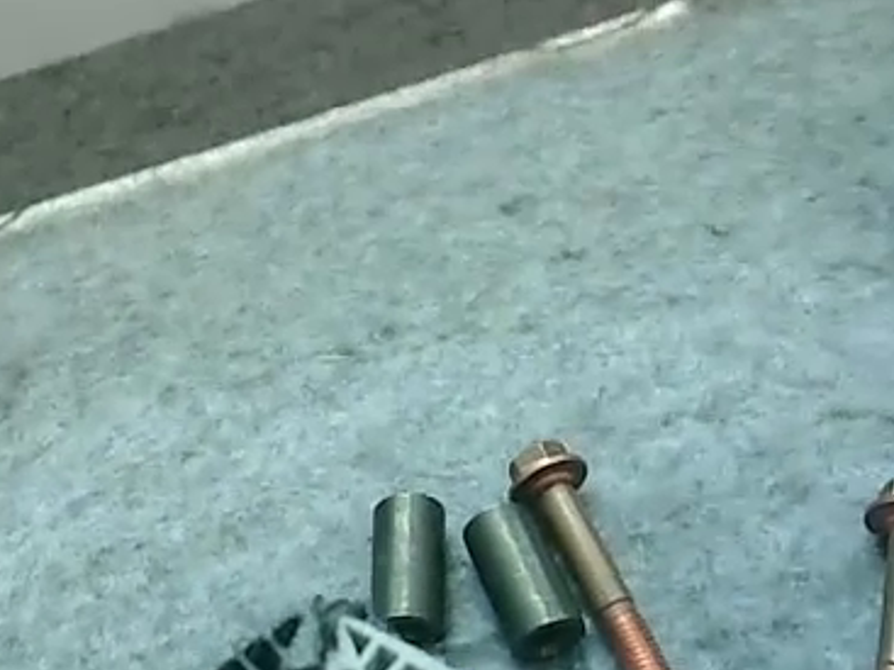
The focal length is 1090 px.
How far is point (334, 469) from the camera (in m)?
0.29
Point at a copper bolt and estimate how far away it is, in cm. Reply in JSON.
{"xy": [546, 471], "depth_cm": 26.4}
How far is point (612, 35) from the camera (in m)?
0.39
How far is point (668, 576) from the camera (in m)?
0.26
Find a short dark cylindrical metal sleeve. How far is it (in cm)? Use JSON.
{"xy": [529, 593], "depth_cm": 24.4}
